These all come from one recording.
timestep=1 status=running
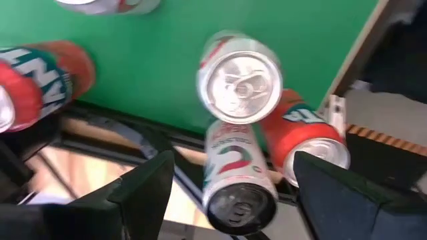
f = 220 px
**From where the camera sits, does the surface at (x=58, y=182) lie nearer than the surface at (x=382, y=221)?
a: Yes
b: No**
b

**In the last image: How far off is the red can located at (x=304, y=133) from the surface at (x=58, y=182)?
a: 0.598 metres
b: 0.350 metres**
b

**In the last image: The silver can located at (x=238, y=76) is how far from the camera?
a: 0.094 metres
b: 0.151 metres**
b

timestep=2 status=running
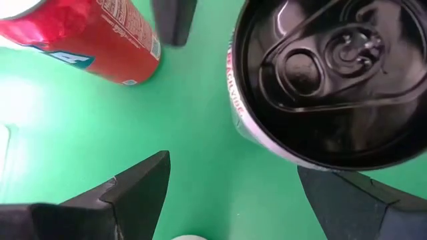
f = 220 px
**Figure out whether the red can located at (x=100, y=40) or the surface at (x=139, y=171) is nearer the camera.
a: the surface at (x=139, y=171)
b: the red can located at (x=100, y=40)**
a

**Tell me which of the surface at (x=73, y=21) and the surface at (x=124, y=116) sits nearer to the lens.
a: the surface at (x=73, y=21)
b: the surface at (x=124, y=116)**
a

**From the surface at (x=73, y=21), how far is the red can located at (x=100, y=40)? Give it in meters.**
0.021 metres.

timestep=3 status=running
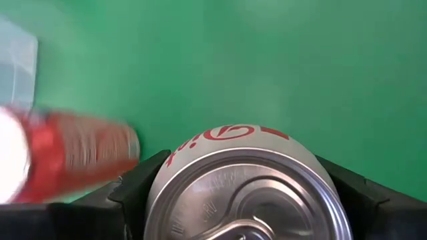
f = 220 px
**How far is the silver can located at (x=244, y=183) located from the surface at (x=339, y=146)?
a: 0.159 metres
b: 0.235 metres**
a

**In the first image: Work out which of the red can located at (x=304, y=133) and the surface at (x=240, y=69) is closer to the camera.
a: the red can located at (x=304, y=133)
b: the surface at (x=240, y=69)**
b

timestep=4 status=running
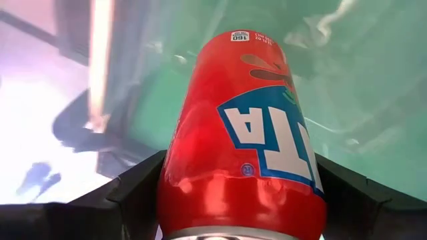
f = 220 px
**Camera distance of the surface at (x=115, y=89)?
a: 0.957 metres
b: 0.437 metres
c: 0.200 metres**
c

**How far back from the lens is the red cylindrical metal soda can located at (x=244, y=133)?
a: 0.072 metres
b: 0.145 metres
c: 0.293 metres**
a

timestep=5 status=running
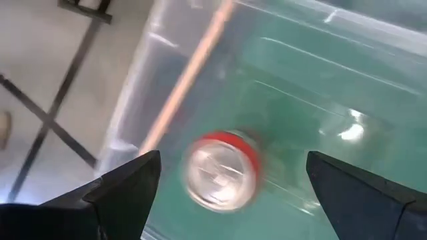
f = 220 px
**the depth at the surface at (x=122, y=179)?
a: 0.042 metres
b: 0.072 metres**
b

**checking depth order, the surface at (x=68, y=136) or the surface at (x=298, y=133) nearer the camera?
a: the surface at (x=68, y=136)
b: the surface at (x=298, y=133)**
b

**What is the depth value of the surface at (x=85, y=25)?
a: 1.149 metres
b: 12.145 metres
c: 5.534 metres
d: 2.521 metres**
a

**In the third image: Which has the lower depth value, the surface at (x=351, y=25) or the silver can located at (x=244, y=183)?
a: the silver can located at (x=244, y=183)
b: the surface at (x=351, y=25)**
a

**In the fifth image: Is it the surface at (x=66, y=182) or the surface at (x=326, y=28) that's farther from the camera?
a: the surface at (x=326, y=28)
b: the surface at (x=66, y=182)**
b

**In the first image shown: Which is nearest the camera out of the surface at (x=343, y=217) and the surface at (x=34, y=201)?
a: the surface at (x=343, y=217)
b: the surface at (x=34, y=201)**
a

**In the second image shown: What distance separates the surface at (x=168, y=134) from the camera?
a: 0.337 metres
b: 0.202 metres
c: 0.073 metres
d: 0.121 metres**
b

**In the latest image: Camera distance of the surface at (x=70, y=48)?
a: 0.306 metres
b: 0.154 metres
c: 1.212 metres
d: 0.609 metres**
c

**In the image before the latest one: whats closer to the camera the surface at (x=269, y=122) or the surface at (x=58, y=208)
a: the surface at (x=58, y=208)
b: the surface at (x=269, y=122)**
a

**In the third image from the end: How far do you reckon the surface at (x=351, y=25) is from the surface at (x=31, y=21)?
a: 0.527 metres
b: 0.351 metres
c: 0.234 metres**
b

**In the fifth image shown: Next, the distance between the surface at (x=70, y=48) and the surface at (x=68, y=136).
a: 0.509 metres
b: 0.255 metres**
a

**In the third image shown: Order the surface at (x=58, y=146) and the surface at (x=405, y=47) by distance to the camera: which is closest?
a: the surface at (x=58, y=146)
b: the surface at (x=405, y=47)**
a

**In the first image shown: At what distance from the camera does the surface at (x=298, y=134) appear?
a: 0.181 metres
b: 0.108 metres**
a

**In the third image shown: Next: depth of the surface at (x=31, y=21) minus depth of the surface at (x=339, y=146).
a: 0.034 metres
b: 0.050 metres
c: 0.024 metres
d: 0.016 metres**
b

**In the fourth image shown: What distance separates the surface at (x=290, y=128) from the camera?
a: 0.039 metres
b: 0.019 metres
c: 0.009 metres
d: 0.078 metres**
d

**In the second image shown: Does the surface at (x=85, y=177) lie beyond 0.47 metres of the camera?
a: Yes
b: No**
b

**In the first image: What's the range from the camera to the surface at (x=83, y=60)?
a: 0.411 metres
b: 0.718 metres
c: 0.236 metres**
c

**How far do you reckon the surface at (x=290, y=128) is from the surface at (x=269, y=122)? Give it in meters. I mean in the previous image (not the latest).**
0.009 metres.

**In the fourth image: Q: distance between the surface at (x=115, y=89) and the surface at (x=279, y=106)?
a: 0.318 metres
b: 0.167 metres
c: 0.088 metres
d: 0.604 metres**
b

